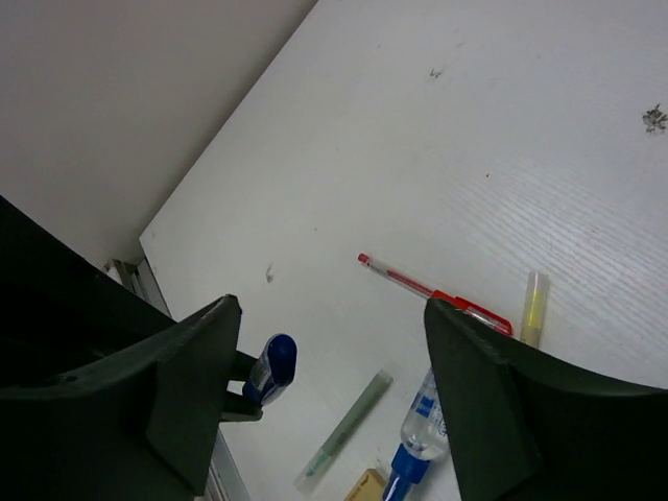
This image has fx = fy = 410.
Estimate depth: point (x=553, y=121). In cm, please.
32.6 centimetres.
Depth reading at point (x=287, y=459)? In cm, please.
35.1 centimetres.
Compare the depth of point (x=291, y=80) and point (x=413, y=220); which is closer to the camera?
Point (x=413, y=220).
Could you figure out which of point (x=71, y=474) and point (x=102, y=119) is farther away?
Point (x=102, y=119).
